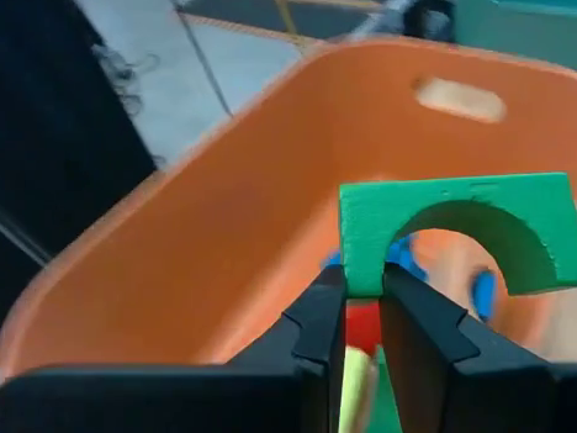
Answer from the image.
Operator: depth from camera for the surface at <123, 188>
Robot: 1.437 meters
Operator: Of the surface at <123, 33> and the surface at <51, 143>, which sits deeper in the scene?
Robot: The surface at <123, 33>
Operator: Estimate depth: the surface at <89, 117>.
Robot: 1.270 meters
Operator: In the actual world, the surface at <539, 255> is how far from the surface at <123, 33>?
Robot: 3.423 meters
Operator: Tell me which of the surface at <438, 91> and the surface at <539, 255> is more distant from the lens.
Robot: The surface at <438, 91>
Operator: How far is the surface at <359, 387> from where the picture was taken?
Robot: 0.207 meters
